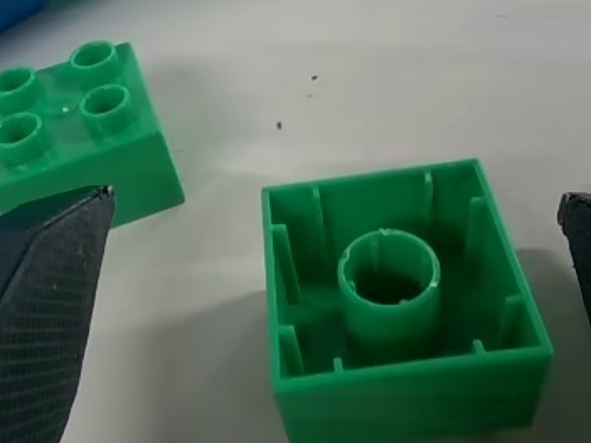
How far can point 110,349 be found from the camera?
10.7cm

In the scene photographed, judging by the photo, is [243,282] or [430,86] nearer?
[243,282]

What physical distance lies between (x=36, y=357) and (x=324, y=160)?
0.229 ft

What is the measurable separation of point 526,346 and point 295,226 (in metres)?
0.037

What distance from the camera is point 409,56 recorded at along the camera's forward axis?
0.481ft

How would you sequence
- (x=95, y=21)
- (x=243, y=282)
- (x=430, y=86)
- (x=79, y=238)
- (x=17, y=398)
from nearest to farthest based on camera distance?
(x=17, y=398) → (x=79, y=238) → (x=243, y=282) → (x=430, y=86) → (x=95, y=21)

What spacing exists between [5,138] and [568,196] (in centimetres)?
9.6

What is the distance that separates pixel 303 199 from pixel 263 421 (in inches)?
1.26

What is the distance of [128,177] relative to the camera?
0.119 metres

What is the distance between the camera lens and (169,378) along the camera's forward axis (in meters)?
0.102

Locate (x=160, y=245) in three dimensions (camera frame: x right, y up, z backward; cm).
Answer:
(-2.5, -0.4, -12.1)

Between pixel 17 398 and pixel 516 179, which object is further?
pixel 516 179

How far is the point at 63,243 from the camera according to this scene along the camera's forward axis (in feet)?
0.275

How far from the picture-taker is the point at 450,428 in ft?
0.288

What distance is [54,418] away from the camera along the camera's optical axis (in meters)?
0.083

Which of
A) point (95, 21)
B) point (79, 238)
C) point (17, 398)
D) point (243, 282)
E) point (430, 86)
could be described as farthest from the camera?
point (95, 21)

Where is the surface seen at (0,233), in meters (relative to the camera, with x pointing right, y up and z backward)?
(-0.034, -0.001, -0.077)

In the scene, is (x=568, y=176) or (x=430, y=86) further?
(x=430, y=86)

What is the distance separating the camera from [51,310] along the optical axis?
7.9cm

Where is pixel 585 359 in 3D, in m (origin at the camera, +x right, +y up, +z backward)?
(0.040, -0.019, -0.092)

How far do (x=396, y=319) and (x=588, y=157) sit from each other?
56 mm

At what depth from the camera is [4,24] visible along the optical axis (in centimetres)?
18.1
